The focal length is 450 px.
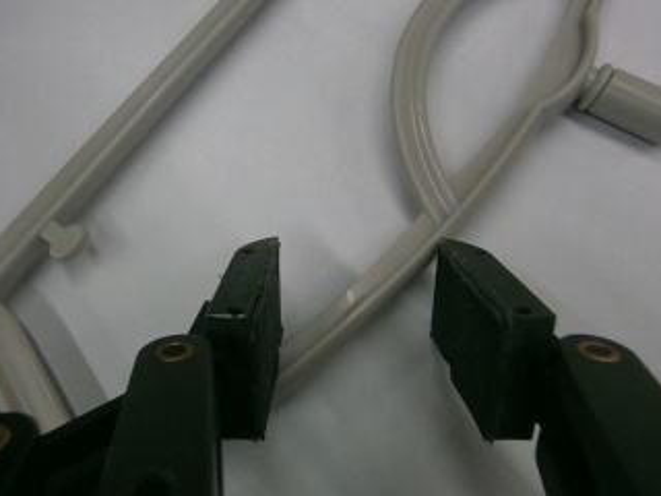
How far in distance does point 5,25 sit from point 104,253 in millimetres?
96

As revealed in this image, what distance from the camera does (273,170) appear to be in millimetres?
124

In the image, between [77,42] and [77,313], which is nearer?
[77,313]

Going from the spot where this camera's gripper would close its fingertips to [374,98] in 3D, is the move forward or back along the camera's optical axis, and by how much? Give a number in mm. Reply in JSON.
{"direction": "forward", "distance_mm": 21}

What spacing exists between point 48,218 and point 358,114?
0.295ft

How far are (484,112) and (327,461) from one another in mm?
102

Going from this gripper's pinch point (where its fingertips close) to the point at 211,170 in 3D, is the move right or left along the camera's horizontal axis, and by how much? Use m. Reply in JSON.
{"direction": "left", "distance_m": 0.040}

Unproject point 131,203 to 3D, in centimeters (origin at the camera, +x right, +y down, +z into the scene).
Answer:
(-5.5, -1.2, 12.1)

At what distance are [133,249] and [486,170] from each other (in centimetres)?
9.4

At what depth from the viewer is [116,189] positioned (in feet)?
0.404

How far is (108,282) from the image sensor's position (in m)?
0.113

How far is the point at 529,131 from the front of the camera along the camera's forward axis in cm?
12.0

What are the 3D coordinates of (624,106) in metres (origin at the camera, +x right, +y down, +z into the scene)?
(0.079, -0.038, 0.121)

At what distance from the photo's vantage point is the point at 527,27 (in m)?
0.142

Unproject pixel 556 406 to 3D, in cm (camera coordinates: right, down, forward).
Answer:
(3.2, 2.2, 6.4)

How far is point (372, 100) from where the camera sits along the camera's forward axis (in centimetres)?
13.3

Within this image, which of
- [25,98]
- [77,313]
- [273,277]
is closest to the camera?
[273,277]

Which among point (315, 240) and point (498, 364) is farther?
point (315, 240)

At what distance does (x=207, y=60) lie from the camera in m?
0.137

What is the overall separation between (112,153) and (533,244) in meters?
0.116

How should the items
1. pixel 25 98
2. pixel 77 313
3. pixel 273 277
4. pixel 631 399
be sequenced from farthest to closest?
pixel 25 98 → pixel 77 313 → pixel 273 277 → pixel 631 399

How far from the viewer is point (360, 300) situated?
106mm

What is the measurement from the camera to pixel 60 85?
13.7 centimetres

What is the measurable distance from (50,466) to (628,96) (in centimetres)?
14.9

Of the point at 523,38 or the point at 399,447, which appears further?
the point at 523,38

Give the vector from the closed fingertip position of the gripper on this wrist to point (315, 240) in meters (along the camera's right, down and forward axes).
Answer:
(-0.011, -0.008, 0.004)

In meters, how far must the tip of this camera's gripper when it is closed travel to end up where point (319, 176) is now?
0.030
